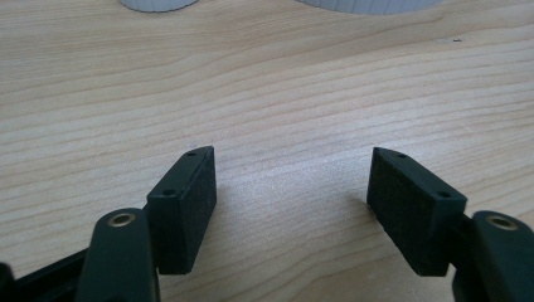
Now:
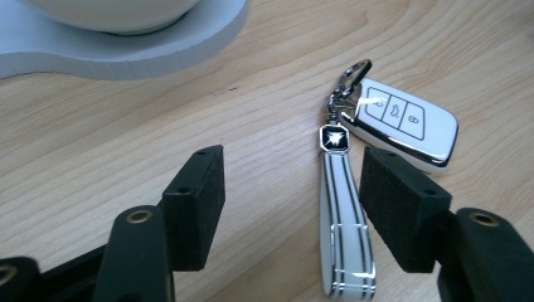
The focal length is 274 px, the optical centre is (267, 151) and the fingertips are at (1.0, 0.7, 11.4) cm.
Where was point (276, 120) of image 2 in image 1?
[512, 79]
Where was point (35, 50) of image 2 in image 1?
out of view
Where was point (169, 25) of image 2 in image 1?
out of view
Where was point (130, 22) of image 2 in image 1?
out of view
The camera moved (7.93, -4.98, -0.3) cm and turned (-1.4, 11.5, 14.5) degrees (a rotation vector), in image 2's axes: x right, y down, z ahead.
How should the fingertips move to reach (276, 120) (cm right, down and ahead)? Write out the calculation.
Match in image 1: (512, 79)
Lens distortion: small
With the camera's turn undone = (512, 79) rotated by (1.4, -11.5, -14.5) degrees = (407, 36)
Shift in x = 407 - 276 = 131 px
Pixels from centre = 407 - 267 = 140 px
Depth = (focal length * move right - pixels from centre * move ahead) / shift = (274 * 7.93 - 140 * (-0.3)) / 131 = (2172.82 - (-42)) / 131 = 2214.82 / 131 = 16.9 cm
Right of the camera = (x - centre x) * depth / focal length = (276 - 267) * 16.9 / 274 = 0.6 cm
Down from the camera = (y - centre y) * depth / focal length = (120 - 151) * 16.9 / 274 = -1.9 cm
Offset = (right, down, depth) - fingertips = (0.6, -1.9, 16.9) - (1.0, 0.7, 11.4) = (-0.4, -2.6, 5.5) cm
If I closed now, would that point be between the fingertips? no
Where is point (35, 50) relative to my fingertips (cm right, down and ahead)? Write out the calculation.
Match in image 1: out of view, so can't triangulate
Estimated depth ≈ 16.0 cm
Right of the camera = (x - centre x) * depth / focal length = (35 - 267) * 16.0 / 274 = -13.5 cm
Down from the camera = (y - centre y) * depth / focal length = (50 - 151) * 16.0 / 274 = -5.9 cm
Offset = (right, down, depth) - fingertips = (-13.5, -5.9, 16.0) - (1.0, 0.7, 11.4) = (-14.5, -6.6, 4.6) cm
If I closed now, would that point be between the fingertips? no
